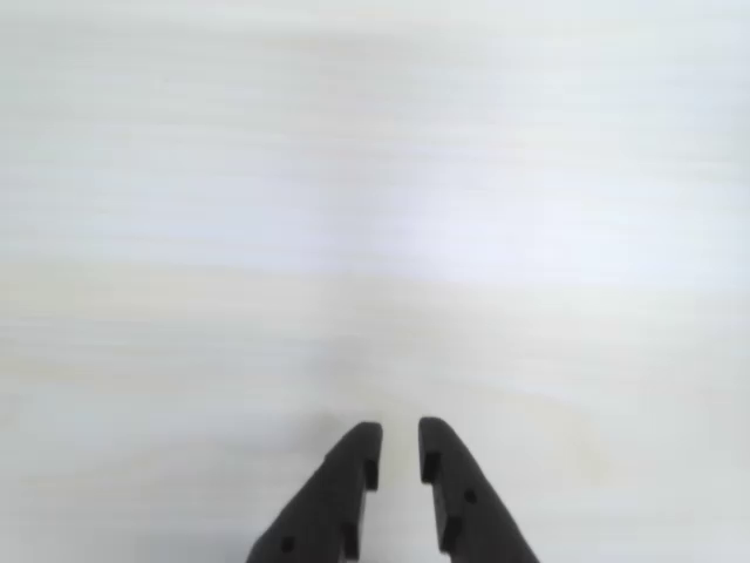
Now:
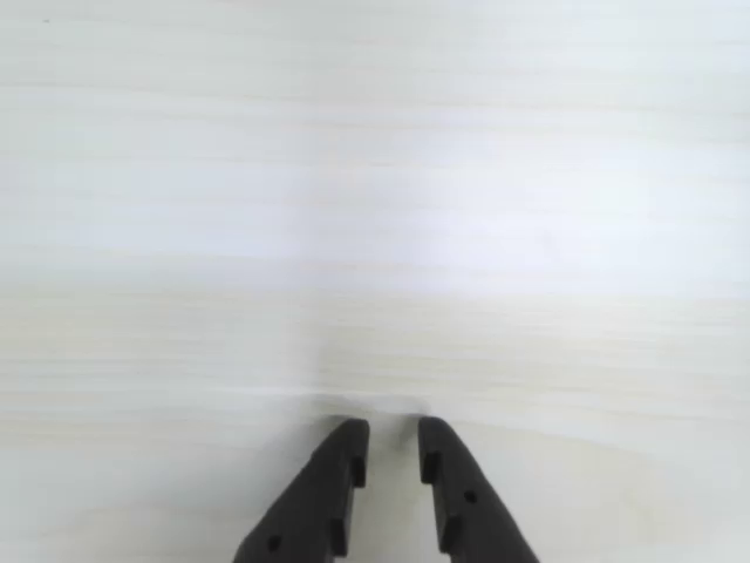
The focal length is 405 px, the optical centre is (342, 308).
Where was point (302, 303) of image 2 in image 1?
[322, 316]
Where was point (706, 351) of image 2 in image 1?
[657, 366]
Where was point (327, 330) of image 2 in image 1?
[341, 339]
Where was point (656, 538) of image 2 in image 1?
[620, 528]
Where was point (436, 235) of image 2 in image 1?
[432, 264]
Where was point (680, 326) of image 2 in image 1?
[634, 345]
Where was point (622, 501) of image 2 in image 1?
[588, 493]
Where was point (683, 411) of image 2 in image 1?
[639, 416]
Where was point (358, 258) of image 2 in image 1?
[368, 281]
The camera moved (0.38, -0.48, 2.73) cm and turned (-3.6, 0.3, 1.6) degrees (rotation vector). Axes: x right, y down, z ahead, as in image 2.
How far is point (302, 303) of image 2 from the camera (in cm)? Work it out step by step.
Match in image 1: (322, 316)
Lens distortion: small
Corrected for the turn = (322, 316) rotated by (3.6, -0.3, -1.6) degrees = (320, 291)
Parallax in x = 320 - 302 = 18 px
Pixels from centre = 320 - 342 = -22 px
Depth = (focal length * move right - pixels from centre * move ahead) / parallax = (405 * 0.38 - (-22) * 2.73) / 18 = (153.9 - (-60.06)) / 18 = 213.96 / 18 = 11.9 cm
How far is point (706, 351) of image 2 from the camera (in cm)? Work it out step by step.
Match in image 1: (657, 366)
Lens distortion: small
Corrected for the turn = (657, 366) rotated by (3.6, -0.3, -1.6) degrees = (653, 331)
Parallax in x = 653 - 706 = -53 px
Pixels from centre = 653 - 342 = 311 px
Depth = (focal length * move right - pixels from centre * move ahead) / parallax = (405 * 0.38 - 311 * 2.73) / (-53) = (153.9 - 849.03) / (-53) = -695.13 / (-53) = 13.1 cm
